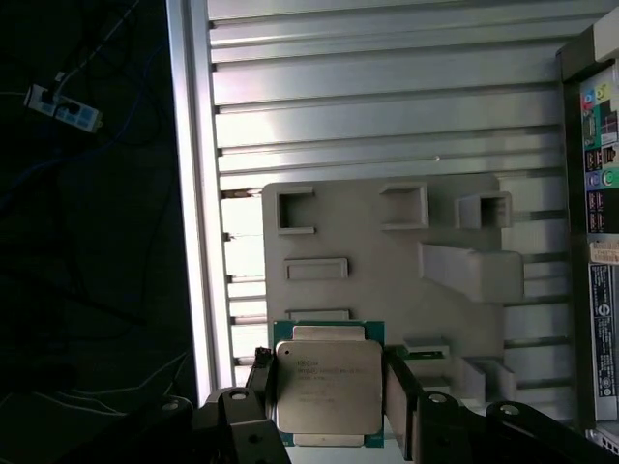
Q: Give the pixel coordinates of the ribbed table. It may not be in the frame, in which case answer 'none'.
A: (387, 116)
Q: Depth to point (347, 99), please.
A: Around 35.4 centimetres
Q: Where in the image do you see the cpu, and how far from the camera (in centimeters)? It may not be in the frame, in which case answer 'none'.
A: (328, 392), 15.0 centimetres
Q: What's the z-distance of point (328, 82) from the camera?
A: Around 35.4 centimetres
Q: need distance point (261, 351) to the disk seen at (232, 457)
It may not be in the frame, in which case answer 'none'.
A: none
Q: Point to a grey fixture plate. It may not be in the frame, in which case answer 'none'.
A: (387, 290)
